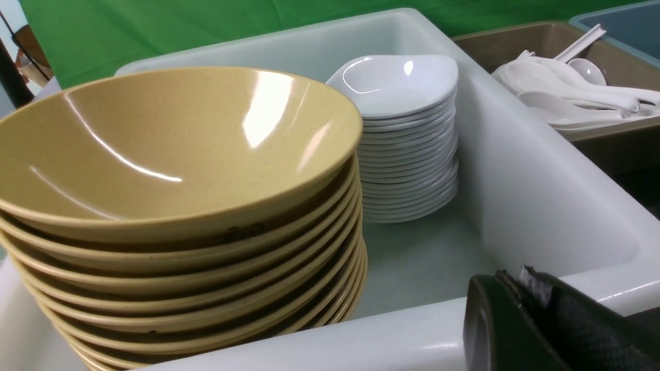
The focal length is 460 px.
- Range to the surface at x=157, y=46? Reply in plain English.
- The camera is separated from the surface at x=157, y=46 by 63.7 cm.
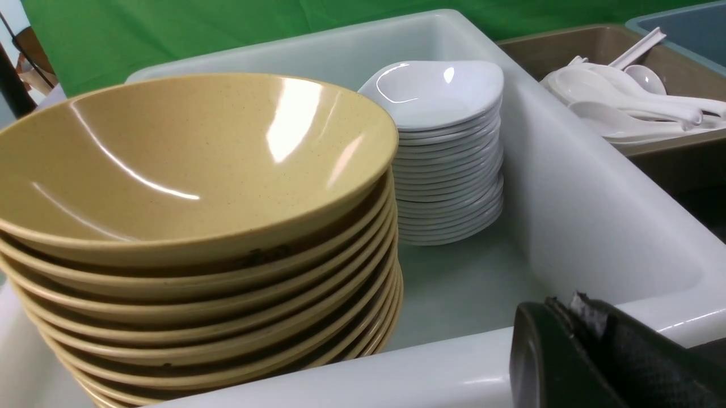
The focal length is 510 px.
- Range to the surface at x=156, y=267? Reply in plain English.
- The camera is separated from the surface at x=156, y=267 by 21.0 cm.
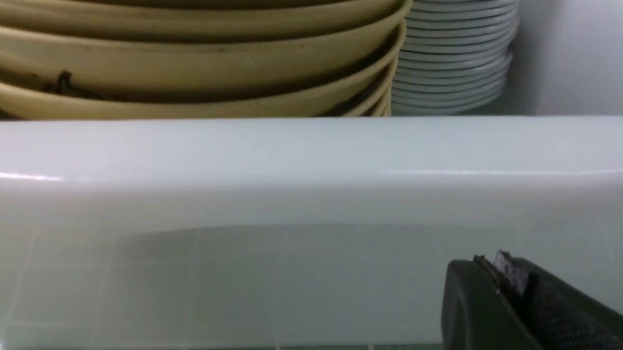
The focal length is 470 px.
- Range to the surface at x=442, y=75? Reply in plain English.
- The camera is separated from the surface at x=442, y=75 by 34.9 cm.
